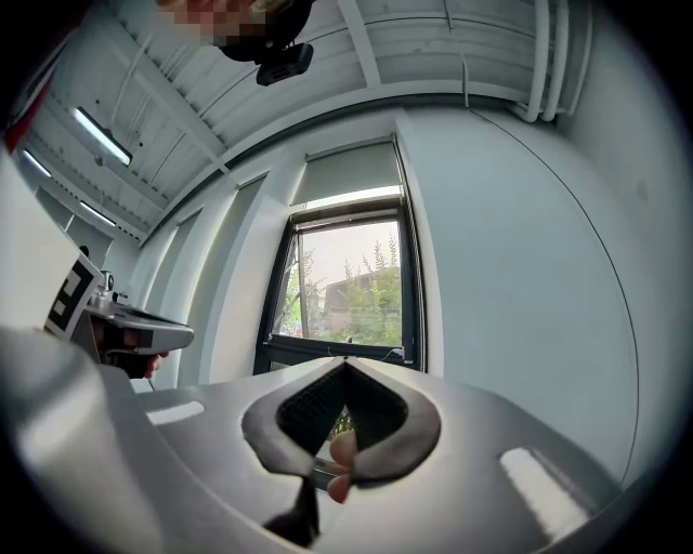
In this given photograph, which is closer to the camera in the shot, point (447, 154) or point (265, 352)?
point (447, 154)

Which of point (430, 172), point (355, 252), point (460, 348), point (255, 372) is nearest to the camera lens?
point (460, 348)

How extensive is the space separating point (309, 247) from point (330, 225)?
0.217m

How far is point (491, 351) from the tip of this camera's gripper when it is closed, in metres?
0.387

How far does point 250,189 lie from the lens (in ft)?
4.507

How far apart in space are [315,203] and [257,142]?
1.002 metres

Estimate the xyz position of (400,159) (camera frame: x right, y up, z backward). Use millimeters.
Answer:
(361, 772, -914)

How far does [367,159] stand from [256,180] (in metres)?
1.144

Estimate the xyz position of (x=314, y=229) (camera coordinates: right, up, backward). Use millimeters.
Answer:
(-207, 319, -1076)

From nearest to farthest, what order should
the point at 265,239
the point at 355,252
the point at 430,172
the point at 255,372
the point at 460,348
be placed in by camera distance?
the point at 460,348 < the point at 430,172 < the point at 255,372 < the point at 265,239 < the point at 355,252

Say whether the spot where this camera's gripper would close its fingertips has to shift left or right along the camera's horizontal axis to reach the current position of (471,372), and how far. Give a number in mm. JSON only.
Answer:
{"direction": "right", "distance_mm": 280}

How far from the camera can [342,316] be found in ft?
3.334

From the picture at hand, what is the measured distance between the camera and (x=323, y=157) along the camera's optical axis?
47.13 inches

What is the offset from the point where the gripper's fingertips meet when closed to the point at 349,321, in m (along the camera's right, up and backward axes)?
(0.032, -0.226, -0.890)

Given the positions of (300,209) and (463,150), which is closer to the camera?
(463,150)

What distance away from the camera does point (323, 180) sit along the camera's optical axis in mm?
1052

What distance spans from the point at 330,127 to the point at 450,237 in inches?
50.30

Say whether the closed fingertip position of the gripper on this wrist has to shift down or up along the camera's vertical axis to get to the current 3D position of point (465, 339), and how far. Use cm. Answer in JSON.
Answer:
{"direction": "down", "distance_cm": 8.6}

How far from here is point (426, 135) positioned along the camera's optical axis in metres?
0.631

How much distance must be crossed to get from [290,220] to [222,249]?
0.652 metres

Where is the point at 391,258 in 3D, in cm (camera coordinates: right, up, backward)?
(27.4, 11.2, -94.9)

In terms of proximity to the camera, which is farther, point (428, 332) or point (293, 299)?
point (293, 299)

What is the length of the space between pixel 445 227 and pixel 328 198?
31.86 inches

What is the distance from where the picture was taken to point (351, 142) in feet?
3.584

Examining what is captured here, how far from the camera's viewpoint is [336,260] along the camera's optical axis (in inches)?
41.47

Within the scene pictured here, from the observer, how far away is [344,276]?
103.3 centimetres

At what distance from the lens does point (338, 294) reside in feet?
3.441
